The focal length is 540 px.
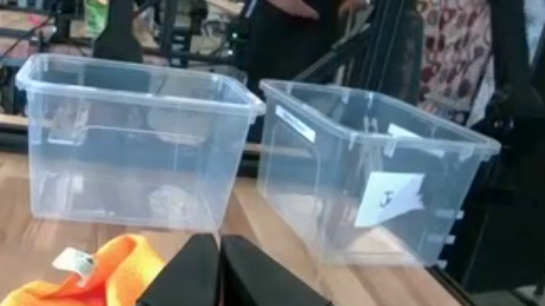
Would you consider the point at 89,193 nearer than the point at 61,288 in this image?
No

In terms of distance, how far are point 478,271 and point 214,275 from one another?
9.335 ft

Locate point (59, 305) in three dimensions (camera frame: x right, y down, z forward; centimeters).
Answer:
(-12.8, 9.2, 30.6)

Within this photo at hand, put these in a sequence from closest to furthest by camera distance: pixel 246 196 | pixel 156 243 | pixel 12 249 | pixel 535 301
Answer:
pixel 12 249, pixel 156 243, pixel 246 196, pixel 535 301

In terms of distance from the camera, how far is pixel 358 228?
0.561 metres

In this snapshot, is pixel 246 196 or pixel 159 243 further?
pixel 246 196

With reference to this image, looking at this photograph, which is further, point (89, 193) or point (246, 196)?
point (246, 196)

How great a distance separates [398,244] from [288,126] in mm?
173

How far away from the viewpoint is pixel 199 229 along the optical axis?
0.604 m

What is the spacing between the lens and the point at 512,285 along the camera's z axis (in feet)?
9.308

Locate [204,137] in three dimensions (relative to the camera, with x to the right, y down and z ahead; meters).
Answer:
(-0.071, -0.015, 0.556)

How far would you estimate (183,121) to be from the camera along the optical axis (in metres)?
0.540

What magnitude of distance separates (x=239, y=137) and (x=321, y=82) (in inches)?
10.64

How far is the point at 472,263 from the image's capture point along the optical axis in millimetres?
2668

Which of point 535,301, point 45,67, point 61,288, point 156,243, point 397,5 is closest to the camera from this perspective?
point 61,288

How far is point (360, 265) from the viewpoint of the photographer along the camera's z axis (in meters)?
0.596

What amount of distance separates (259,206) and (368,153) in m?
0.220

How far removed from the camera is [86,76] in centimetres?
64.7

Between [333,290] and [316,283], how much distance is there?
17 millimetres

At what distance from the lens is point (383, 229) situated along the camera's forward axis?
570mm

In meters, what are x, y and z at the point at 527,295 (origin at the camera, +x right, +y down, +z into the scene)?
(1.232, 0.705, 2.909)

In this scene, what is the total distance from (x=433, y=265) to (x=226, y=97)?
0.302 metres

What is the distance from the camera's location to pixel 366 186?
535 millimetres
